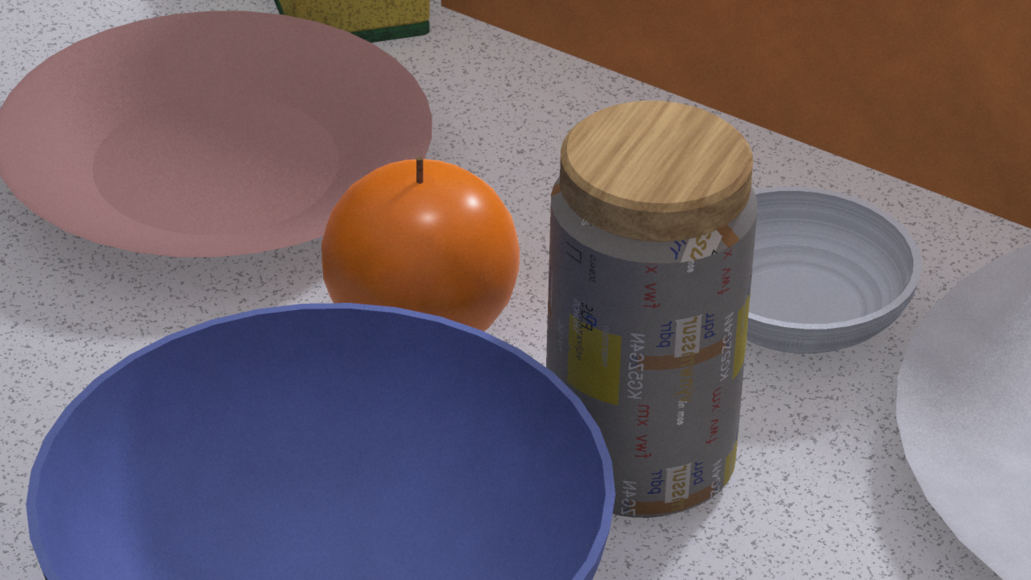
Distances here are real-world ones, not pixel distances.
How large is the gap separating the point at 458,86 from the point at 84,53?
0.16 meters

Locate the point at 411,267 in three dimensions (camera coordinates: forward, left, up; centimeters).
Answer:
(95.3, 3.6, 0.8)

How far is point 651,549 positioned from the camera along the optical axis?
0.92m

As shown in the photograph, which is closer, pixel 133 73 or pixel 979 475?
pixel 979 475

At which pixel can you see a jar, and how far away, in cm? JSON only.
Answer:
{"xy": [654, 295], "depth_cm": 86.1}

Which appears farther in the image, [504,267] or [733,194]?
[504,267]

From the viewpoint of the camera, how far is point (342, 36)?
3.703ft

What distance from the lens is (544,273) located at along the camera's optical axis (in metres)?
1.04

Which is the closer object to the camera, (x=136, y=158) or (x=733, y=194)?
(x=733, y=194)

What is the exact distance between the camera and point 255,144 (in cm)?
109.5

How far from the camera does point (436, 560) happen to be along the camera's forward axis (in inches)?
35.44

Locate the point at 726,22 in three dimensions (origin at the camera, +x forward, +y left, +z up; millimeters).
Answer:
(1100, -86, 108)

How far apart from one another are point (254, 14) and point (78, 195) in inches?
5.10

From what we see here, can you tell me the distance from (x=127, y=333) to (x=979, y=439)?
0.31 m

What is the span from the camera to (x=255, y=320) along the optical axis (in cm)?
90.6

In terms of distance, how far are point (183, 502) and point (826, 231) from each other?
0.927ft

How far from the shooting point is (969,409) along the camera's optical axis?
958 mm

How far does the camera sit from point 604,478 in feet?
2.77
